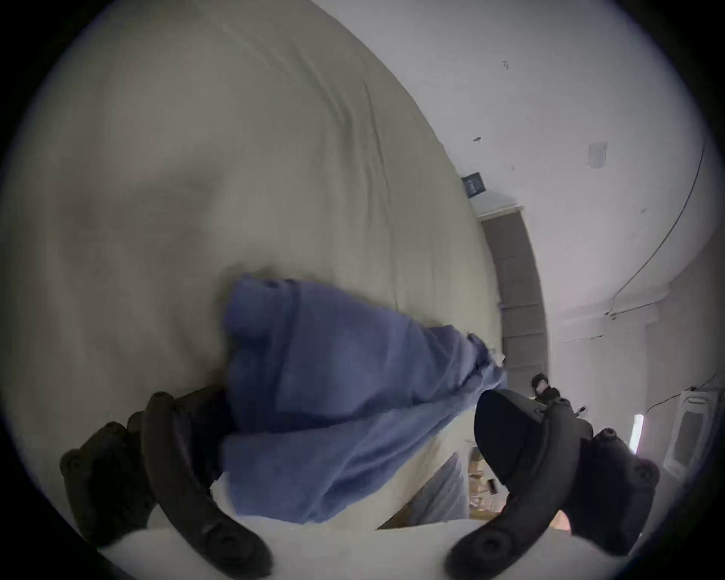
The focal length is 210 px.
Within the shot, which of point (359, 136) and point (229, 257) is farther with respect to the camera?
point (359, 136)

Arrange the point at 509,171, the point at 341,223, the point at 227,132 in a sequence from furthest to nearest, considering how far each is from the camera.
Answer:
the point at 509,171
the point at 341,223
the point at 227,132

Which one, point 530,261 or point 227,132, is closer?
point 227,132

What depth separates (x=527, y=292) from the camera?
3.093 feet

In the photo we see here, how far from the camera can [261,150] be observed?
124mm

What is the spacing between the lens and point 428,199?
39.0cm

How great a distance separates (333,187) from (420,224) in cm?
19.1

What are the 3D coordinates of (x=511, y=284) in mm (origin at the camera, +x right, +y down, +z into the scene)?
(825, -35, 1009)

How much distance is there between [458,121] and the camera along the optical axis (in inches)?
28.68

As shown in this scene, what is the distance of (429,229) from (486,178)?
3.476 feet

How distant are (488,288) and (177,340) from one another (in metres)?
1.039

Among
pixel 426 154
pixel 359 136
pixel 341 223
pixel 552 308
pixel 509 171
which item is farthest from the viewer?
pixel 552 308

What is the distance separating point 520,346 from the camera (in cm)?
88.4

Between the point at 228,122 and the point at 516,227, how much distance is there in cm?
146.2

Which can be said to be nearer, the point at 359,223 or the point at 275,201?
the point at 275,201

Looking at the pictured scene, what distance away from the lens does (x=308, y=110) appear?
164 mm

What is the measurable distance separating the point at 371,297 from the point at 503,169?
4.211ft

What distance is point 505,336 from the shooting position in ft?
3.104

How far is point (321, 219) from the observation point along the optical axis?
0.163m

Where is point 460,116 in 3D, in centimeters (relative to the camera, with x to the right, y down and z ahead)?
(44.9, -80.2, 70.4)

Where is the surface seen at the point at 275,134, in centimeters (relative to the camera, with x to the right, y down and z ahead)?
(-7.0, -12.6, 13.2)

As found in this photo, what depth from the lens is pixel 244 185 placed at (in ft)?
0.373

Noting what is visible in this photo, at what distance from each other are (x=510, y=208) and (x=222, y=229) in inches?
62.05
